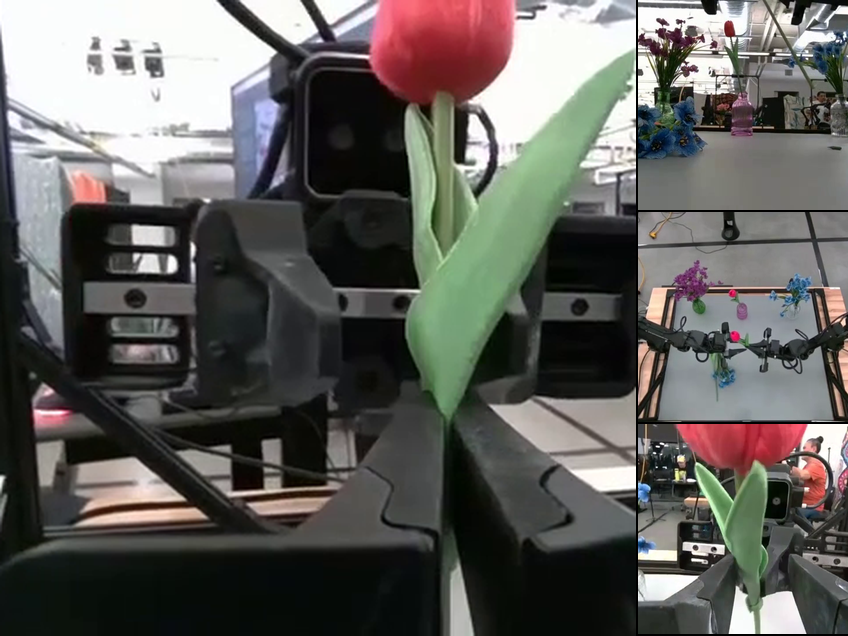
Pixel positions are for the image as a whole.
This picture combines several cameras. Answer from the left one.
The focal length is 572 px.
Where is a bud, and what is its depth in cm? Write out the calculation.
Position in the image: (444, 43)
Endpoints: (369, 51), (511, 51)
Size in pixels = 511 - 369 = 142 px
Real size: about 3.0 cm
Distance = focal length * real size / size in pixels = 572 * 3.0 / 142 = 12.1 cm
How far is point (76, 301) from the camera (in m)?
0.168
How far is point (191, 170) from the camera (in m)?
4.358
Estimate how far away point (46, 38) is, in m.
4.004
